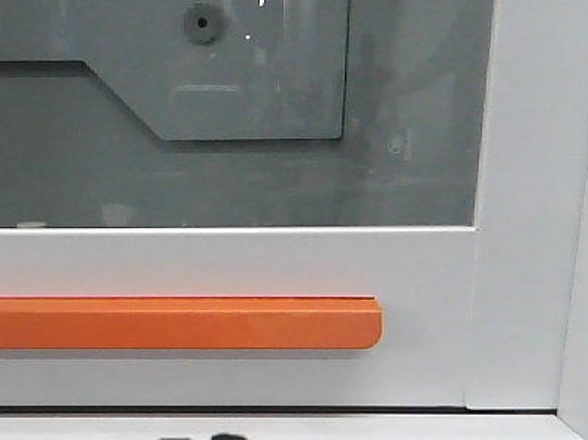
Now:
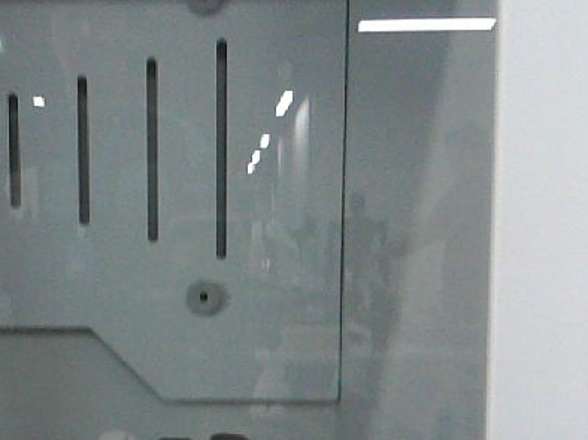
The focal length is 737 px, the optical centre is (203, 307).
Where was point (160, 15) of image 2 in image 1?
out of view
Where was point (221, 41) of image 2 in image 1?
out of view
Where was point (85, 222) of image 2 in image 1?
out of view
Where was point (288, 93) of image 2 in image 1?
out of view
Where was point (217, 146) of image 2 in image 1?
out of view
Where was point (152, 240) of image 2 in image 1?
out of view
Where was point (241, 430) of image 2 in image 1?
[238, 178]
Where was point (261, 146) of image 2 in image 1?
out of view
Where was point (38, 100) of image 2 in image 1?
out of view
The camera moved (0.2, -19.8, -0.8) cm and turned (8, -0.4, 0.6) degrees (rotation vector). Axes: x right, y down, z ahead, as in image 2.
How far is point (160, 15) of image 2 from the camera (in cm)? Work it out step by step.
In image 1: out of view, so can't triangulate
Depth by eye ≈ 102.3 cm
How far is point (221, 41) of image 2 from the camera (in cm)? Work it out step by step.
In image 1: out of view, so can't triangulate
Depth by eye ≈ 103.2 cm
